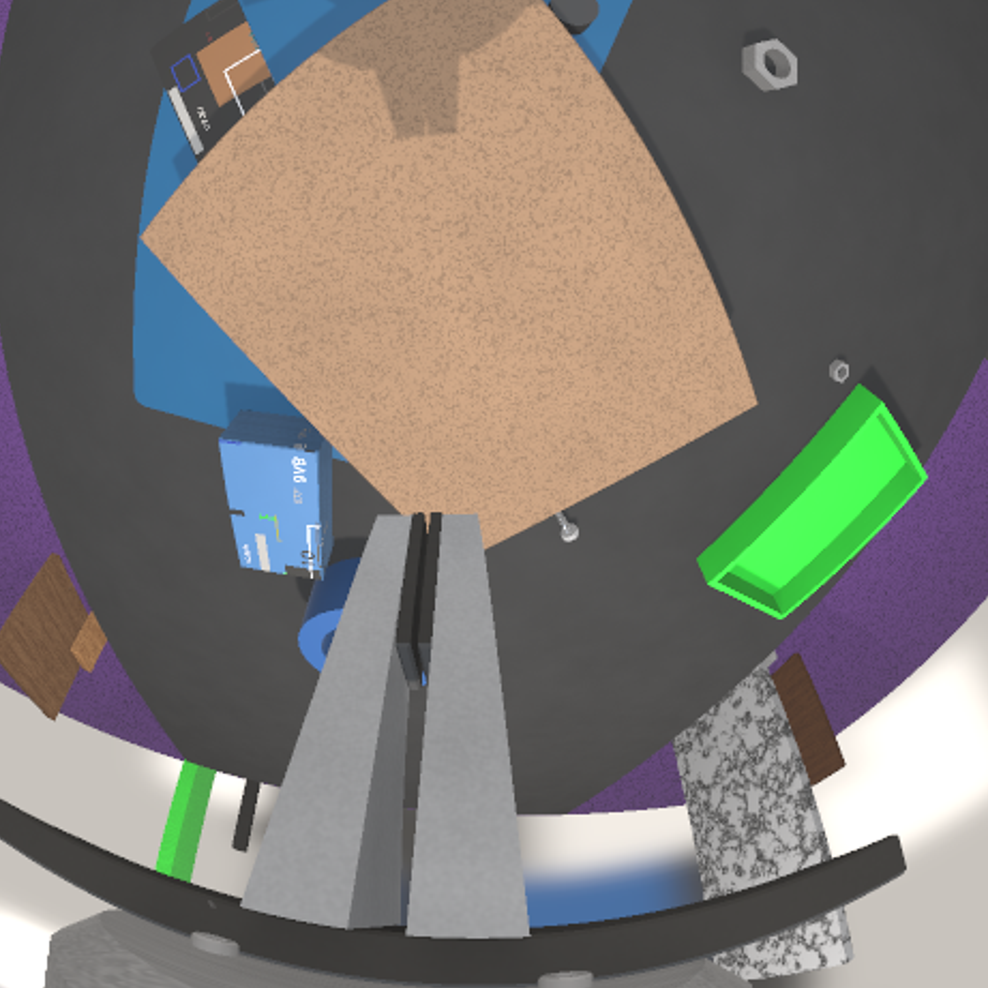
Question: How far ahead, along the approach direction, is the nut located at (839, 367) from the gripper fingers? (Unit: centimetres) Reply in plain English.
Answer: The remaining forward travel before the fingers are even with the nut located at (839, 367) is 16.9 cm.

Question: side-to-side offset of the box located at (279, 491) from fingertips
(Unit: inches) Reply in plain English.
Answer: The off-center distance of the box located at (279, 491) from the gripper centerline is 4.0 in to the left.

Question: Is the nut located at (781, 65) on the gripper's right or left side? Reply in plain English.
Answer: The side of the gripper that the nut located at (781, 65) is on is the right.

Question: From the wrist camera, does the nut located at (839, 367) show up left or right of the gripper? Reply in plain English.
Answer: In the photo, the nut located at (839, 367) is found to the right of the gripper.

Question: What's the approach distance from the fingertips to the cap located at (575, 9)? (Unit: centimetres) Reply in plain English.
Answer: The fingertips would come level with the cap located at (575, 9) after a forward move of 16.2 cm.

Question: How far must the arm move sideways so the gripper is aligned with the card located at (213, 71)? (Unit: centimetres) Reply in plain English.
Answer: In the left-right direction, the card located at (213, 71) is displaced from the claw by 12.0 cm to the left.

